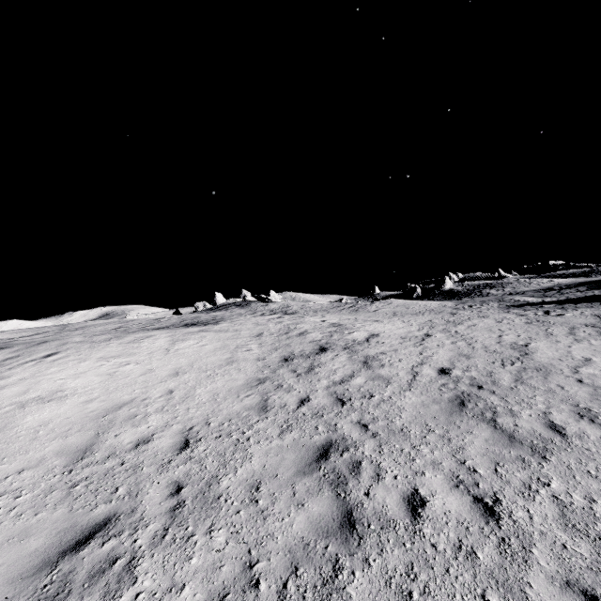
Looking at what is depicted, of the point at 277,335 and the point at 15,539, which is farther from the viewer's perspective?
the point at 277,335

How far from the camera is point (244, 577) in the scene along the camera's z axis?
3.87 m

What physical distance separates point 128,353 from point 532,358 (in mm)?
15439

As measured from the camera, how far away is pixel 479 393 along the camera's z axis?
8.39 meters

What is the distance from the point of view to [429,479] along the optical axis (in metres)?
5.33

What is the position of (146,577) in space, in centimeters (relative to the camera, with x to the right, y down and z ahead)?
(-201, 362, 394)

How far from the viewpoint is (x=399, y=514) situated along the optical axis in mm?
4637

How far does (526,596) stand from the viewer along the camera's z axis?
344cm

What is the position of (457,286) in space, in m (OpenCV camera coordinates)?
(34.68, -3.00, 66.25)

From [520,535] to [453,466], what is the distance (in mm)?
1473

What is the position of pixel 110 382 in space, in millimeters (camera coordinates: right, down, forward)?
(-6195, 2677, 9789)

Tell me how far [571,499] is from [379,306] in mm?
28848

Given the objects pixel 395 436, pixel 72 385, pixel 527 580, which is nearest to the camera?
pixel 527 580

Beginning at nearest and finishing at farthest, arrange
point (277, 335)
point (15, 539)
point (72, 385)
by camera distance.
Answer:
1. point (15, 539)
2. point (72, 385)
3. point (277, 335)

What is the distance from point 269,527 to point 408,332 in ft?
45.5

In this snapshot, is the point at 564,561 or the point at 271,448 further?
the point at 271,448

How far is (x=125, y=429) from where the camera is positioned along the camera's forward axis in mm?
7355

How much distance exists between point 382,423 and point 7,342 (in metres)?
27.8

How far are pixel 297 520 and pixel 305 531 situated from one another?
227 mm

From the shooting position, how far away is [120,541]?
4457mm

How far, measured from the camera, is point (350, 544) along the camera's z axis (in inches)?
165

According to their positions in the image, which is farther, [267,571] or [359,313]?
[359,313]

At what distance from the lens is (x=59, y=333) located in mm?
25656
